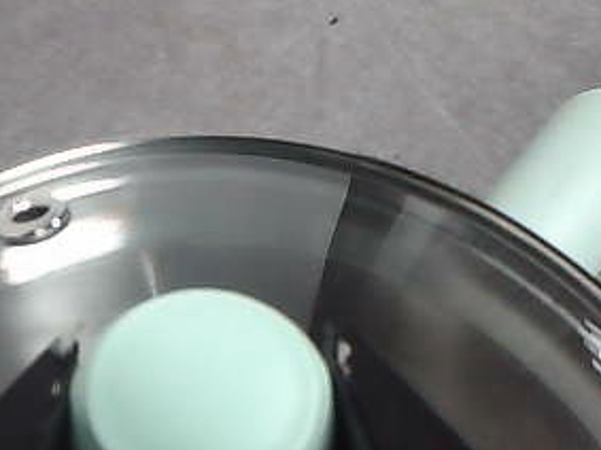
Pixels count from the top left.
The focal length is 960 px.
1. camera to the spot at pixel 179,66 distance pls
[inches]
It's 16.5in away.
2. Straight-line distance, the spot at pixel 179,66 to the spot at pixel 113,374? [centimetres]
That's roughly 32.5cm.
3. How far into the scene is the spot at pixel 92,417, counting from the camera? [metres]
Its depth is about 0.105m.
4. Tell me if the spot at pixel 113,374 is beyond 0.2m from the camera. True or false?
False
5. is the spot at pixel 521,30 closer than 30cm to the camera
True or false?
False
